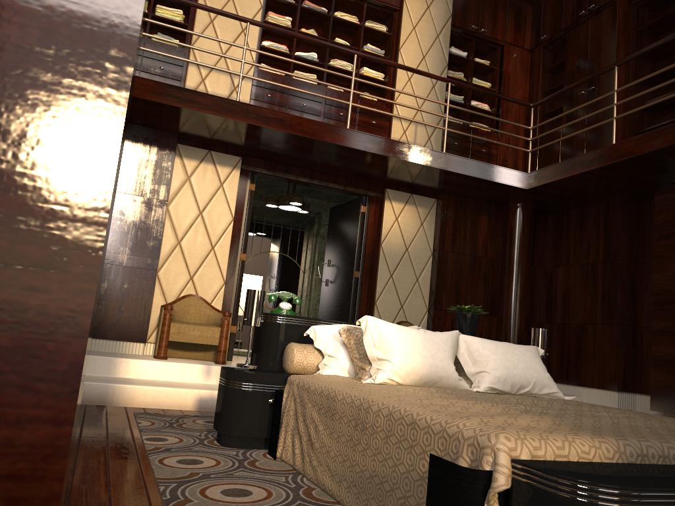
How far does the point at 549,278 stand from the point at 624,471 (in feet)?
17.5

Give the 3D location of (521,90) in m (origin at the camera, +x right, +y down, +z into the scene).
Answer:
(2.13, -1.89, 6.80)

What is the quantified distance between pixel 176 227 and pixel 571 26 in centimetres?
469

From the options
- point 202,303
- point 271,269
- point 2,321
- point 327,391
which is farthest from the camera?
point 271,269

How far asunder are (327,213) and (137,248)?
9.81 feet

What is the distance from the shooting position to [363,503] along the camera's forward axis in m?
1.82

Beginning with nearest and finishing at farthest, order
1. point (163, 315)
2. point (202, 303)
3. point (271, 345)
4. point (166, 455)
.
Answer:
point (166, 455) < point (271, 345) < point (163, 315) < point (202, 303)

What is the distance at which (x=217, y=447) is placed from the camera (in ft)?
8.88

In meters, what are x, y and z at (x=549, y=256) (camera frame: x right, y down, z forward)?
(2.32, 0.04, 6.40)

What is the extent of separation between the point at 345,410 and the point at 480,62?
18.5ft

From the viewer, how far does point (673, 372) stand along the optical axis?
4479 mm

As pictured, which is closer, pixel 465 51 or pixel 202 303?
pixel 202 303

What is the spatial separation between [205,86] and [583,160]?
3428 millimetres

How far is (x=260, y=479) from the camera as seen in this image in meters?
2.19

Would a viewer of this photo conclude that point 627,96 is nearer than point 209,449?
No

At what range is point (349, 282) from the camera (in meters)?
5.97

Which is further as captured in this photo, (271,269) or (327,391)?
(271,269)

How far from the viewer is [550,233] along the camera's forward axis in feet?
21.2

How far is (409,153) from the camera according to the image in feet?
17.1

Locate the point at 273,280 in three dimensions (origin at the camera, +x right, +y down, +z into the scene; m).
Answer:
(-0.80, 0.35, 7.39)

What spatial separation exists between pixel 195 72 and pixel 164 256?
1.72 m

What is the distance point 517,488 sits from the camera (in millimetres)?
1259

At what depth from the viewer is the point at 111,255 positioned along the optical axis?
15.8 ft
